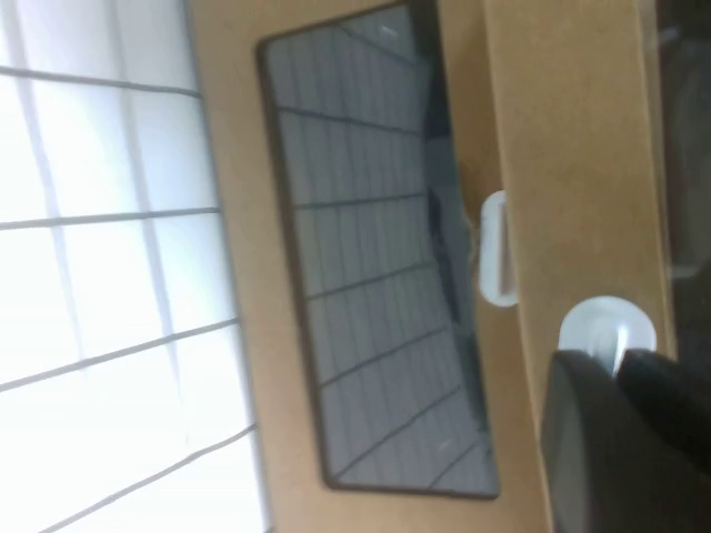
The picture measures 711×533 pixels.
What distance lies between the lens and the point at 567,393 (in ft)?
0.317

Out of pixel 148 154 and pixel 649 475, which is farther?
pixel 148 154

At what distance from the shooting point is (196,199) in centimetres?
29.7

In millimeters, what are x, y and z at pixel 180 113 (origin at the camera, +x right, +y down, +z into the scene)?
(-72, -70, 294)

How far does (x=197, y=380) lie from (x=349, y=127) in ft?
0.406

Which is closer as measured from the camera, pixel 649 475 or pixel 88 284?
pixel 649 475

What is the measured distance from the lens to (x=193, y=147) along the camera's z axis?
0.299 meters

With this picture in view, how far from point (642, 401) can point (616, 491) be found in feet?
0.131

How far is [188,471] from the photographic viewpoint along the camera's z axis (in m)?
0.274

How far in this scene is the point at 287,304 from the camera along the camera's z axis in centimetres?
28.7

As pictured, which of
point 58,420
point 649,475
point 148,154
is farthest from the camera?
point 148,154

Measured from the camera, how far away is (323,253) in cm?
28.2

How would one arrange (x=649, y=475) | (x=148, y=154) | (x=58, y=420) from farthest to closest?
(x=148, y=154)
(x=58, y=420)
(x=649, y=475)

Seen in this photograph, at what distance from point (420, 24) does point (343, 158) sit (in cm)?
5.9

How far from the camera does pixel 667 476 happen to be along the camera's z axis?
7.0cm

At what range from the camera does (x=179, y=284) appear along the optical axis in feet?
0.928

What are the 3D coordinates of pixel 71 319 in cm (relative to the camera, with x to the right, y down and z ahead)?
(-9.6, 1.6, 23.6)

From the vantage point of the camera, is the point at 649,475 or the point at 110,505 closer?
the point at 649,475

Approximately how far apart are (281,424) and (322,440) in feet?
0.066

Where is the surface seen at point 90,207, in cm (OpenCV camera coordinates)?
(-9.4, -2.5, 24.8)

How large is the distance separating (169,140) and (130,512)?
15.0 cm

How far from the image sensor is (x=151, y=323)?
0.268 meters

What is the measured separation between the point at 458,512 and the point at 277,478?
8.3 cm
